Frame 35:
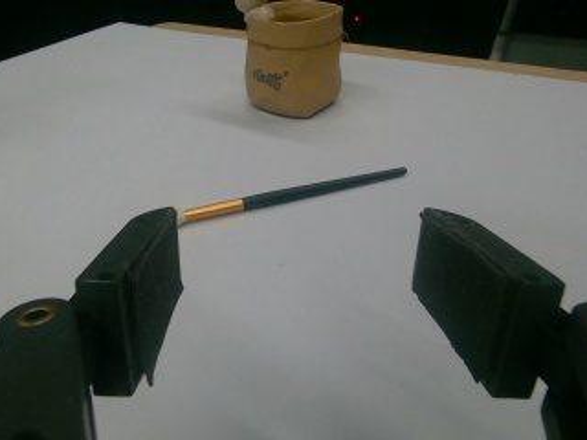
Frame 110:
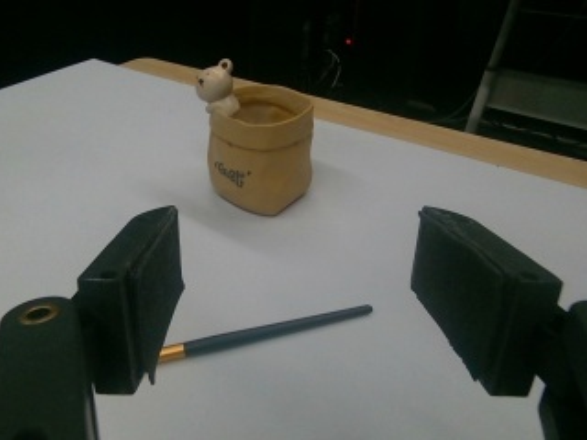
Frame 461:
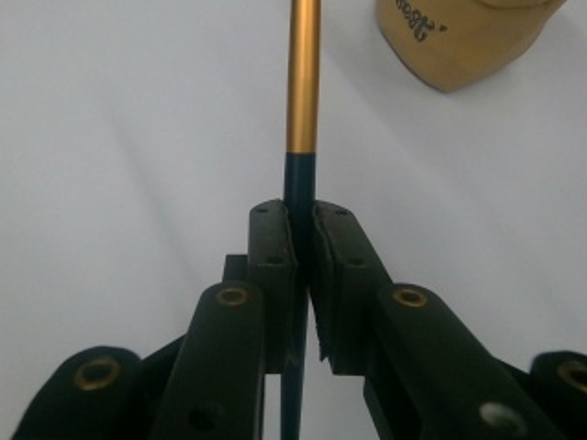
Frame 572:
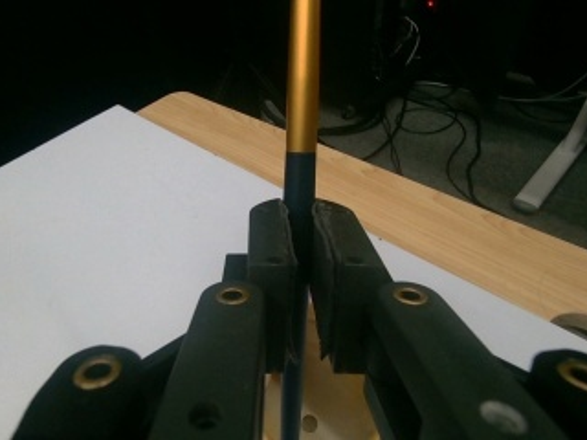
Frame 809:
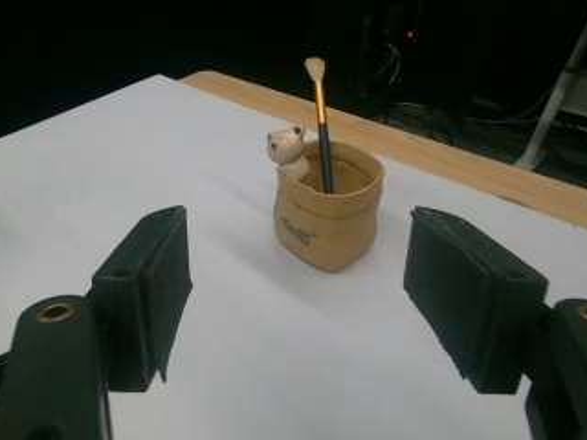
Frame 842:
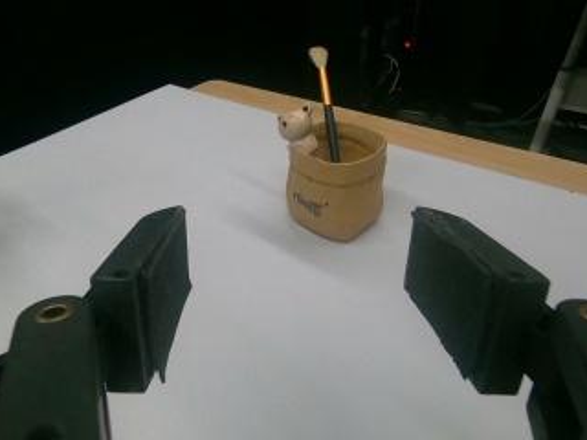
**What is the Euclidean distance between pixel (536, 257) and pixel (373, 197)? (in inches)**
5.1 in

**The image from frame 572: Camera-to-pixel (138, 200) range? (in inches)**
14.9 in

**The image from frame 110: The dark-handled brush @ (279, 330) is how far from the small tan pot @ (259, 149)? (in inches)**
4.8 in

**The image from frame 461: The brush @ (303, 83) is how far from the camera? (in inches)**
3.9 in

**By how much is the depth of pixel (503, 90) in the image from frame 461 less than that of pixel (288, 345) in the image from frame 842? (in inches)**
1.6 in

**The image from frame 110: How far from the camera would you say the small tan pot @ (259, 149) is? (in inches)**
10.7 in

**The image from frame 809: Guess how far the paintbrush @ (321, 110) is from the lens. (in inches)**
12.4 in

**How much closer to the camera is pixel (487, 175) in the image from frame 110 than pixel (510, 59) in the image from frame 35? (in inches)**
46.3 in

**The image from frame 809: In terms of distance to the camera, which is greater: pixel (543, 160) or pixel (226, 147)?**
Pixel (543, 160)

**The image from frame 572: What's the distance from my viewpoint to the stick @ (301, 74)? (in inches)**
4.0 in

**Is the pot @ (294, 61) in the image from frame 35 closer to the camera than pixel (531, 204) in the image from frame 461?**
No

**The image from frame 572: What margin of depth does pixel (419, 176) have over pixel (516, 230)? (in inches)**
43.0 in

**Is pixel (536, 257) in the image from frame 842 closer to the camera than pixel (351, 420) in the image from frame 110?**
No

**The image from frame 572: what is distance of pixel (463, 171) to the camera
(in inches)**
56.9 in

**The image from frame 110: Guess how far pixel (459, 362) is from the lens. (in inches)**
8.5 in

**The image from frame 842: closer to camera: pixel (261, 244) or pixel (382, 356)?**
Pixel (382, 356)

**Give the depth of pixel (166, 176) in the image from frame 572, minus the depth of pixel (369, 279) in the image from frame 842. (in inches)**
3.7 in

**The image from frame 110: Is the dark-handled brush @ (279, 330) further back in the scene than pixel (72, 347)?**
Yes

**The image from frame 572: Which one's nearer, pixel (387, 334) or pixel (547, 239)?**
Pixel (387, 334)

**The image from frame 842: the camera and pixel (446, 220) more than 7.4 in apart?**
No

